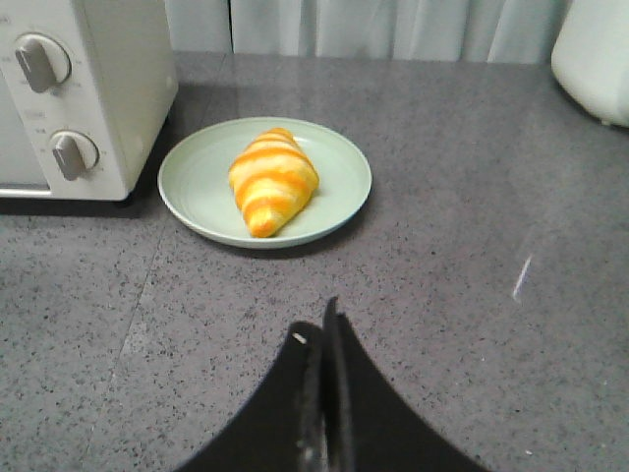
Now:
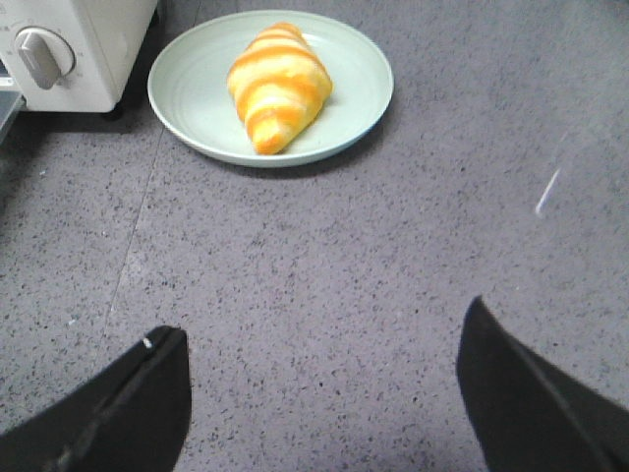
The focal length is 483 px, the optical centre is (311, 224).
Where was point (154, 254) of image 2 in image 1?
[155, 325]
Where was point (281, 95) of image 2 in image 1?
[274, 188]
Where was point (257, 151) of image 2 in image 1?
[252, 235]
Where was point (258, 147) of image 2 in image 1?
[253, 231]
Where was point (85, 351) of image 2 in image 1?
[86, 414]
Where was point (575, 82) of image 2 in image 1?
[531, 180]
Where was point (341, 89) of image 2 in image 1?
[327, 183]
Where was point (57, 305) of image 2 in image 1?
[63, 371]
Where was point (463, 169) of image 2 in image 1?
[433, 253]
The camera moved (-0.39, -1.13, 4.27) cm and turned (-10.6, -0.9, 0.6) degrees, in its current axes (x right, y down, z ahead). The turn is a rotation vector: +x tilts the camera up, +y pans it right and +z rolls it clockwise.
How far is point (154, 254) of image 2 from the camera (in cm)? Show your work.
In image 1: (155, 325)
Lens distortion: small
With the camera's turn undone = (155, 325) rotated by (10.6, 0.9, -0.6) degrees = (167, 235)
Parallax in y = 235 - 254 = -19 px
Pixels from centre = 235 - 224 = 11 px
Depth = (focal length · move down - pixels from centre · move ahead) / parallax = (483 · (-1.13) - 11 · 4.27) / (-19) = (-545.79 - 46.97) / (-19) = -592.76 / (-19) = 31.2 cm
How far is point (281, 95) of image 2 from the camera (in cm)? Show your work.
In image 1: (274, 188)
Lens distortion: small
With the camera's turn undone = (274, 188) rotated by (10.6, 0.9, -0.6) degrees = (280, 96)
Parallax in x = 280 - 281 = -1 px, too small to triangulate
Depth ≈ 35.9 cm
